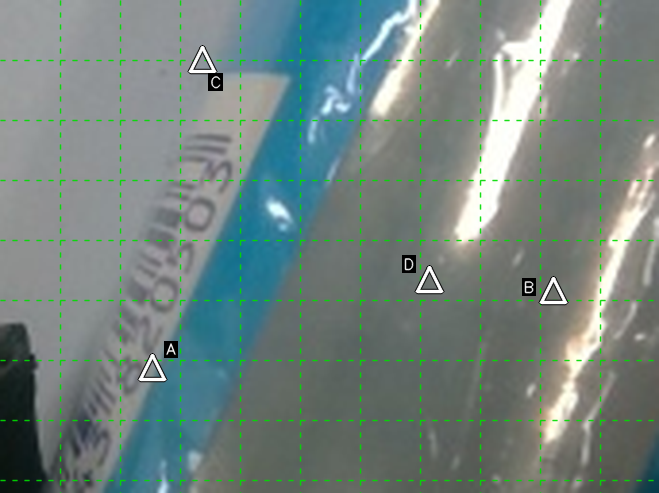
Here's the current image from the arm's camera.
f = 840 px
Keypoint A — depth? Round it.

about 5 centimeters

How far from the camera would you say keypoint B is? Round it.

about 5 centimeters

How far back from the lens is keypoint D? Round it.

about 5 centimeters

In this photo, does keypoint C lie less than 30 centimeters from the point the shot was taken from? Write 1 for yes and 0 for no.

1

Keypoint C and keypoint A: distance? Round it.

about 7 centimeters

